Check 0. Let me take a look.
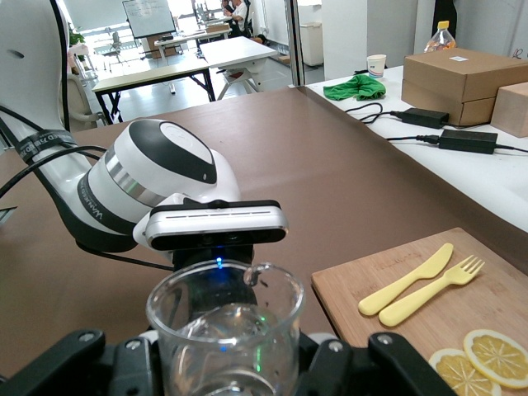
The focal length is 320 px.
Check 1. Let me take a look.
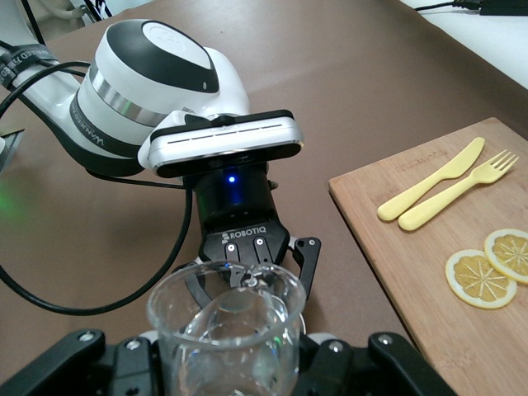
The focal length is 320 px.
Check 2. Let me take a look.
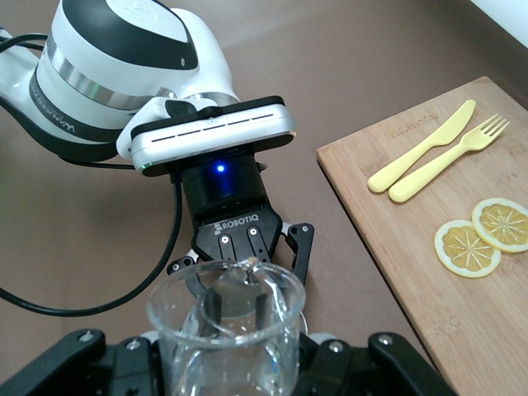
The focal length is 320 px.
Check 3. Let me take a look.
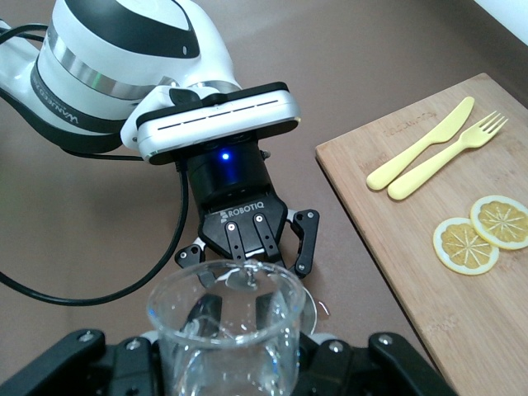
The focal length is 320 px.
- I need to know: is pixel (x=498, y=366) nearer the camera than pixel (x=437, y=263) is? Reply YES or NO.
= YES
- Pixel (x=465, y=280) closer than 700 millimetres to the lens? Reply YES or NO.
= YES
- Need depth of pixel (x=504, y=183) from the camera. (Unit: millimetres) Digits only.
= 335
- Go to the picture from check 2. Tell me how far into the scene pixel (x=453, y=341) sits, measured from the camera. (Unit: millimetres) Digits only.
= 284
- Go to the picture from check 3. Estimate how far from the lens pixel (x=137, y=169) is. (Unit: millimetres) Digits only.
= 476
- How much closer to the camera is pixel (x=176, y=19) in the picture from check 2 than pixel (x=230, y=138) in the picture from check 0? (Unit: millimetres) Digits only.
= 663
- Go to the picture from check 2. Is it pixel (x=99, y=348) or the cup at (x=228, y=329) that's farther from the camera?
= cup at (x=228, y=329)
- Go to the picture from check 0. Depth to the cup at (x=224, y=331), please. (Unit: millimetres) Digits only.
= 132
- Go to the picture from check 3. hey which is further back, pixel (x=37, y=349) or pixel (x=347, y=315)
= pixel (x=37, y=349)
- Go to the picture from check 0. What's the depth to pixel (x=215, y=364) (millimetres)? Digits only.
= 107
